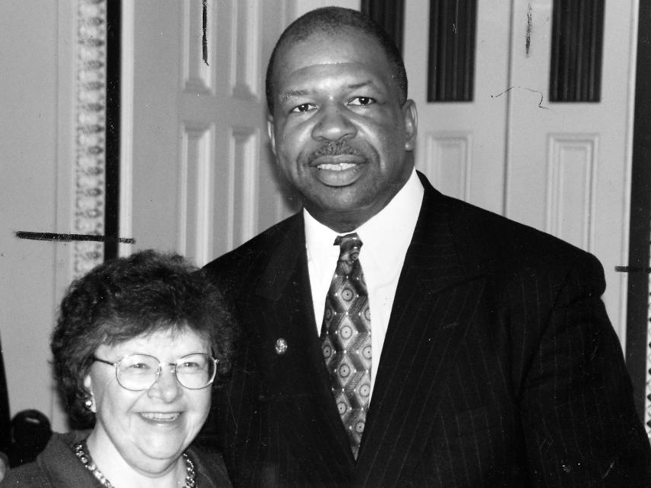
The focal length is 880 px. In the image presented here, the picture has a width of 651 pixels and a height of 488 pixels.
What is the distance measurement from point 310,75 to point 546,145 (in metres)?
1.85

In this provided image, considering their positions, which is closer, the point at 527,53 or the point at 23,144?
the point at 23,144

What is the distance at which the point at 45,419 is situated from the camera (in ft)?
9.44

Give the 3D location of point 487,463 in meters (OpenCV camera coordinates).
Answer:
(0.29, 0.39, 1.58)

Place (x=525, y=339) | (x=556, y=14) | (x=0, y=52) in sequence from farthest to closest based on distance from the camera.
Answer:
(x=556, y=14), (x=0, y=52), (x=525, y=339)

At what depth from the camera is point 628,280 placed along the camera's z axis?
10.6ft

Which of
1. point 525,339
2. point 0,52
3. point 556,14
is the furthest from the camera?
point 556,14

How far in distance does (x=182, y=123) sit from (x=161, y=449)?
180 centimetres

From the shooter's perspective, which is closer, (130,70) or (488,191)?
(130,70)

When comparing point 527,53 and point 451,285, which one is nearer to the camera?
point 451,285

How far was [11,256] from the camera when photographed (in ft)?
9.49

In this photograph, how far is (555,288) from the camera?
63.2 inches

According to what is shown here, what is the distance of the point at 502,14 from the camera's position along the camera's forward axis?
3441 mm

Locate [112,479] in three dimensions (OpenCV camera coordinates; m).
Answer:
(-0.37, 0.41, 1.54)

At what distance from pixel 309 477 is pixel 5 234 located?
5.44 ft

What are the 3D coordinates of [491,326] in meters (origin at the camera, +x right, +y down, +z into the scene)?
(0.31, 0.15, 1.63)

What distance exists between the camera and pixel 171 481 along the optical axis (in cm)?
159

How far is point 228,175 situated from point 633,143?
150 cm

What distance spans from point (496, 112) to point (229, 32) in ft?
3.55

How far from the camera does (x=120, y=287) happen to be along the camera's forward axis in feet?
5.13

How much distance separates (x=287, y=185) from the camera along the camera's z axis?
3629 millimetres

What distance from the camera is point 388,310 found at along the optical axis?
1.74m

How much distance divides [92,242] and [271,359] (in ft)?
4.35
